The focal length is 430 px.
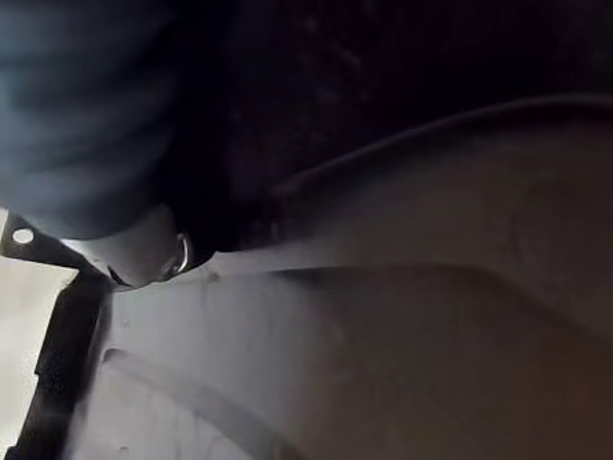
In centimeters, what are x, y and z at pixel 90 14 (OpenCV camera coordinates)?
(-2.7, -2.7, 5.4)

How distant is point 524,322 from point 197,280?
8.7cm

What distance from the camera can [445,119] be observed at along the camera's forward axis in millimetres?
85

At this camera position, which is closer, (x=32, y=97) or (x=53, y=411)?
(x=32, y=97)

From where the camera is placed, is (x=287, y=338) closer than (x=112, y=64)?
No

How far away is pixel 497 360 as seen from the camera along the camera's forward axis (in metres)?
0.07

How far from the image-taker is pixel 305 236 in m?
0.10

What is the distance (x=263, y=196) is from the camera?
0.350 ft

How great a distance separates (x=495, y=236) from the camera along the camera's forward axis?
0.08 m

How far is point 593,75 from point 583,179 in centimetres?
1.8

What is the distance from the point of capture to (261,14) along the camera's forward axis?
0.315 ft

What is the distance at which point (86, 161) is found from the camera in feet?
0.24

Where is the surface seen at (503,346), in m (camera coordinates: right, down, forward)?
(0.034, 0.020, 0.075)

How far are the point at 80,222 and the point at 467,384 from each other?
77 mm

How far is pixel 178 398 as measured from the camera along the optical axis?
0.13 meters

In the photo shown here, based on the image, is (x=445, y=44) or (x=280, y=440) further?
(x=280, y=440)

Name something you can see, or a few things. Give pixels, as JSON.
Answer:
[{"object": "dark ribbed cover", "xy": [53, 72]}]
